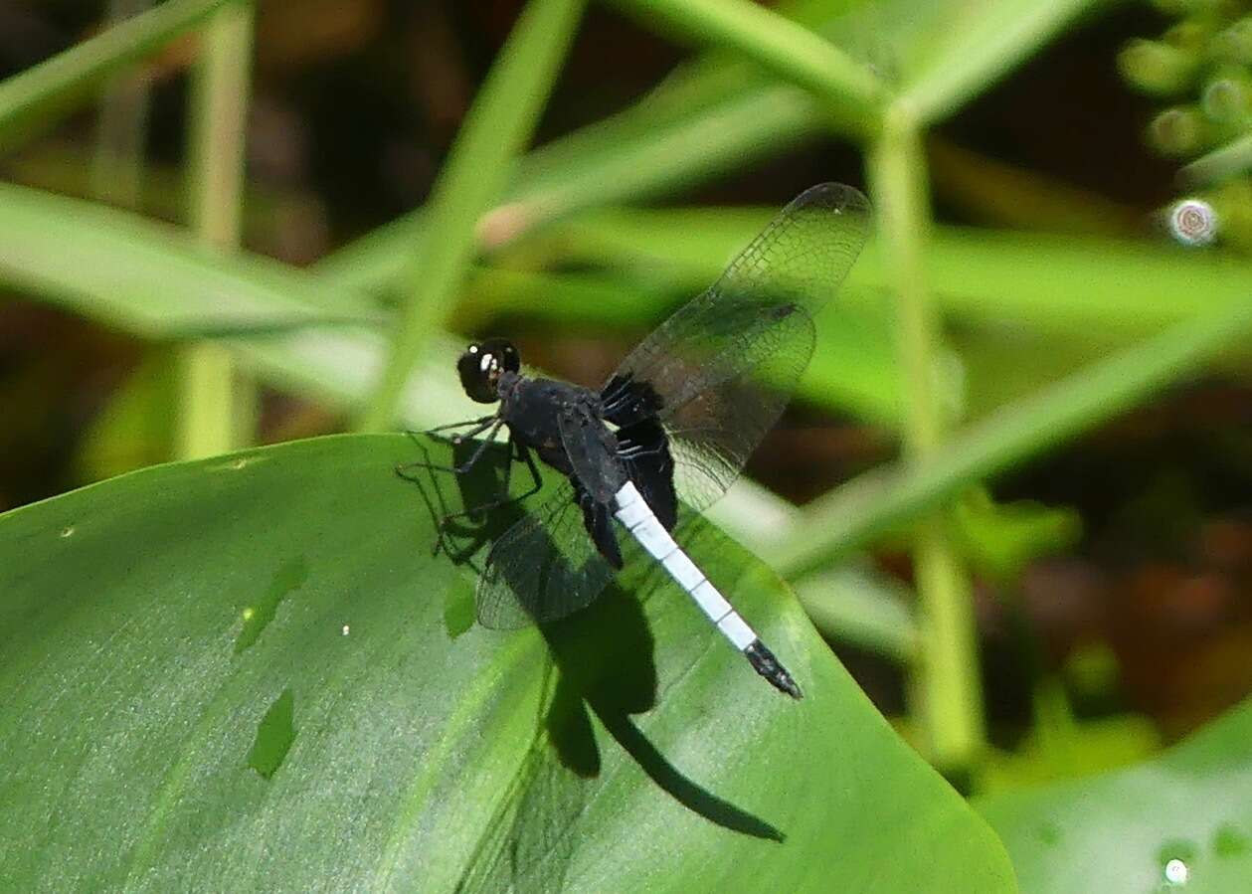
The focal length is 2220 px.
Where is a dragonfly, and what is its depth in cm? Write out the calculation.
Pixel: (656, 427)
Endpoints: (479, 623), (863, 198)
Apparent size = √((863 - 479)² + (623 - 198)²) = 573 px
Actual size ≈ 3.7 cm
Depth = focal length × actual size / apparent size = 2220 × 3.7 / 573 = 14.3 cm
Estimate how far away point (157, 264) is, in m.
0.177
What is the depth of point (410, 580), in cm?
11.8
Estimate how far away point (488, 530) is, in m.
0.123
